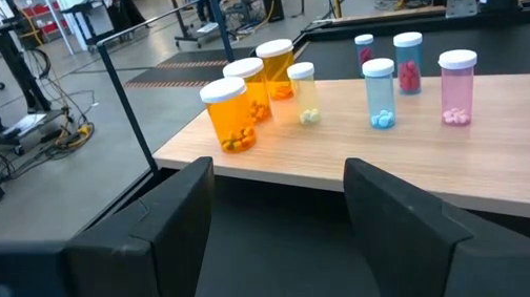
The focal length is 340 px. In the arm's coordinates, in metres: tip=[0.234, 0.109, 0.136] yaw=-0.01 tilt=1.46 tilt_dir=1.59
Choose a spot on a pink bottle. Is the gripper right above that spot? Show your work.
Pink bottle: pixel (457, 61)
Where the gripper would land: below the image
Error right in the image ≈ 0.145 m
Error up in the image ≈ 0.169 m
Image right, in the arm's axes = (cos(yaw), sin(yaw)) = (cos(-0.01), sin(-0.01)) = (1.000, -0.010)
Image up, in the arm's axes = (-sin(yaw), cos(yaw)) = (0.010, 1.000)
Move = error right × image right + error up × image up = 0.145 × (1.000, -0.010) + 0.169 × (0.010, 1.000) = (0.147, 0.168) m
New position = tip + move = (0.234, 0.109) + (0.147, 0.168) = (0.381, 0.277) m
Length of the move = √(0.147² + 0.168²) = 0.223 m
Lined up (within 0.02 m)? 0.223 ≥ 0.02, so no
